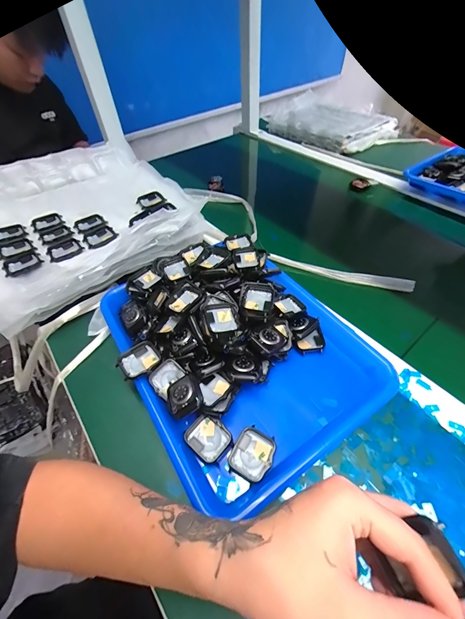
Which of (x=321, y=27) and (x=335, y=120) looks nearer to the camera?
(x=335, y=120)

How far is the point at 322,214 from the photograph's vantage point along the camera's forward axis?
2.431 meters

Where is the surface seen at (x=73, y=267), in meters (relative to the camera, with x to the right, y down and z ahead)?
(-0.226, -0.060, 0.397)

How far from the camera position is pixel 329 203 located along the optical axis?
7.742ft

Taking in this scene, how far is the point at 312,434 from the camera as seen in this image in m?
0.294

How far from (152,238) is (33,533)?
0.359 m

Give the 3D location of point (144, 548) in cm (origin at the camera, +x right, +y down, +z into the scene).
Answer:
(-5.9, 16.0, 18.7)

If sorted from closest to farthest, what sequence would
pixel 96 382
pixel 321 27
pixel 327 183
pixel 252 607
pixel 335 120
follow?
pixel 252 607
pixel 96 382
pixel 335 120
pixel 321 27
pixel 327 183

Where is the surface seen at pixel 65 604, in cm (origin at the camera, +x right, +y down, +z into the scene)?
(-20.0, 35.5, 33.5)

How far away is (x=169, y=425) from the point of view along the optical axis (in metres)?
0.300

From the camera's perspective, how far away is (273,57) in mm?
1250

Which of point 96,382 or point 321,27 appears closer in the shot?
point 96,382

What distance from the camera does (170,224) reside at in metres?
0.438

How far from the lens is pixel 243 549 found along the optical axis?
160 mm

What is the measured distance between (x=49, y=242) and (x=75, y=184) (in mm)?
186

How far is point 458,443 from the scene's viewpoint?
0.285 m

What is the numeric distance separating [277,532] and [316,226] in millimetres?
2619

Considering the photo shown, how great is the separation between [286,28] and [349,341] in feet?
4.980

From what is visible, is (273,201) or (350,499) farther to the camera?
(273,201)

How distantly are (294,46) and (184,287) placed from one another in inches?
60.38

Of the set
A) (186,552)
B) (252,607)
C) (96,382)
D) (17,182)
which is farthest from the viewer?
(17,182)

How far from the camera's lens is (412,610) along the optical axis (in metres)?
0.135

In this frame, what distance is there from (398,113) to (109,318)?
2.611m
